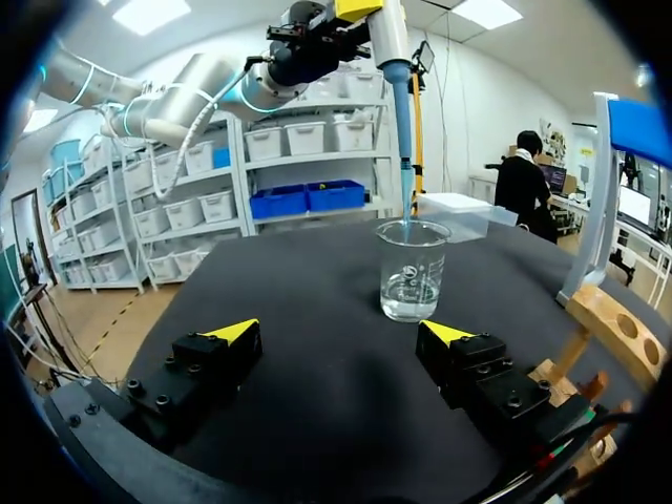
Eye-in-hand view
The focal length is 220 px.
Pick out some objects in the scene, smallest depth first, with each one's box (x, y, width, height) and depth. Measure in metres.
1. clear glass beaker: [376, 220, 74, 102], 0.165 m
2. white storage bin: [344, 72, 39, 30], 1.364 m
3. white storage bin: [186, 142, 27, 33], 1.365 m
4. blue plastic bin: [213, 148, 18, 21], 1.419 m
5. white storage bin: [244, 127, 38, 35], 1.433 m
6. white storage bin: [285, 122, 41, 33], 1.444 m
7. white storage bin: [164, 197, 40, 33], 1.463 m
8. white storage bin: [334, 120, 39, 32], 1.473 m
9. blue plastic bin: [250, 185, 58, 33], 1.502 m
10. white storage bin: [147, 253, 33, 28], 1.528 m
11. white storage bin: [198, 190, 38, 33], 1.541 m
12. blue plastic bin: [308, 180, 57, 32], 1.557 m

